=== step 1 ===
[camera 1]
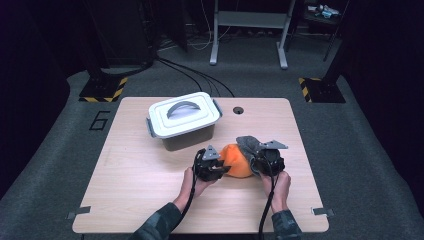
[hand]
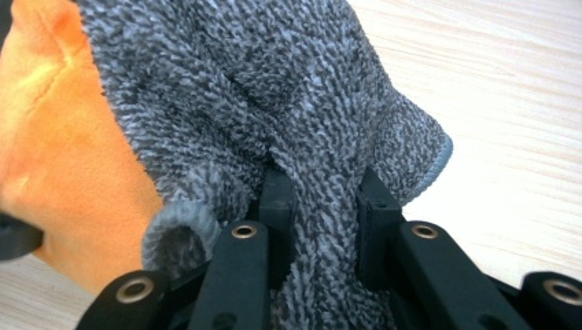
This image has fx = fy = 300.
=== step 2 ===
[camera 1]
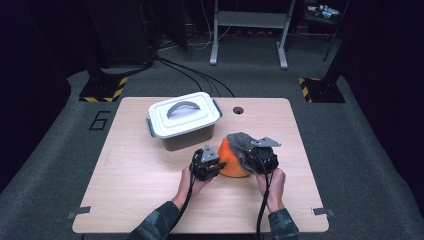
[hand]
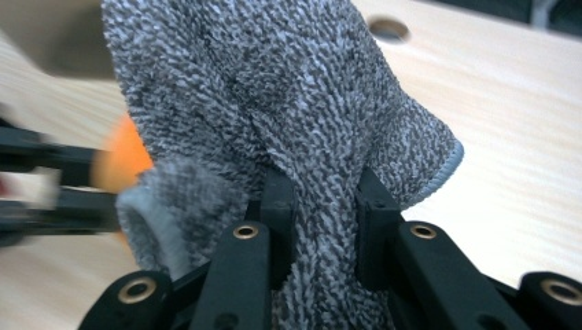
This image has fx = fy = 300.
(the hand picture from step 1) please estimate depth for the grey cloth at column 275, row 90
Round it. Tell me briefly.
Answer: 8 cm.
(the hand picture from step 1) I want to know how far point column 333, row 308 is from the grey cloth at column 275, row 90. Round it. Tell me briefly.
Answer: Estimated: 6 cm.
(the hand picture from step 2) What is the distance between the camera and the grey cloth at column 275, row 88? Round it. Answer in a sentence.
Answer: It's about 9 cm away.
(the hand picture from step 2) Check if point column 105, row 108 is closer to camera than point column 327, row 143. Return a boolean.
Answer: False
